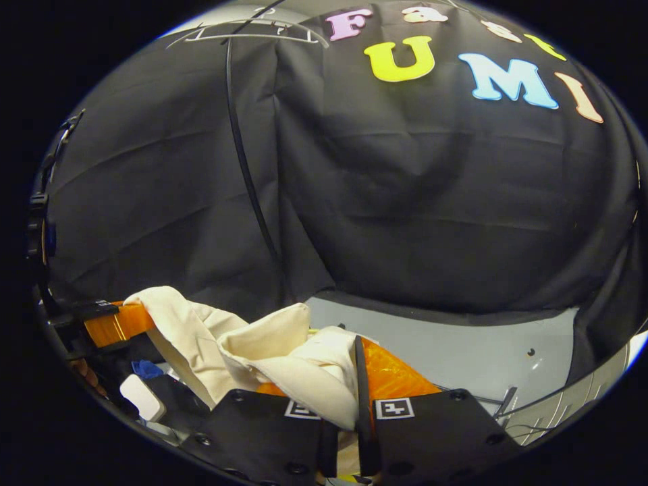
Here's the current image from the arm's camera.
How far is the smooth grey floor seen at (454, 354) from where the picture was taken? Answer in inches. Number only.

25.6

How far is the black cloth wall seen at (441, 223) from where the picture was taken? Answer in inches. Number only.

27.8

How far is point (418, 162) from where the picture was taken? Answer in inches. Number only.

25.7

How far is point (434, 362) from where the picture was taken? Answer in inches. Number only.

25.8

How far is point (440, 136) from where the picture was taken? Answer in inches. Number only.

22.6

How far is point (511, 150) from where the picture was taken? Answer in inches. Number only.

17.9

